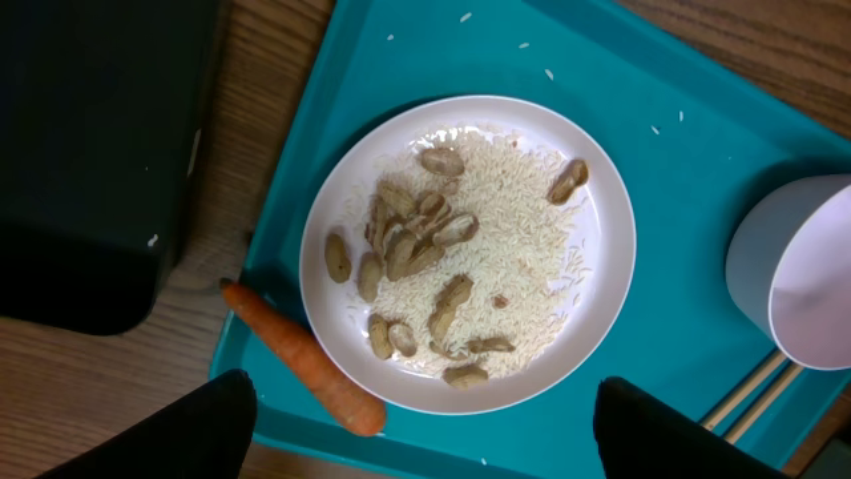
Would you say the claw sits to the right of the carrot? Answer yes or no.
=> Yes
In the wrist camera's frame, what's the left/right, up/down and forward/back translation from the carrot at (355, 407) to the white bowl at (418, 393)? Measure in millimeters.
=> Right 35 mm, up 2 mm and forward 18 mm
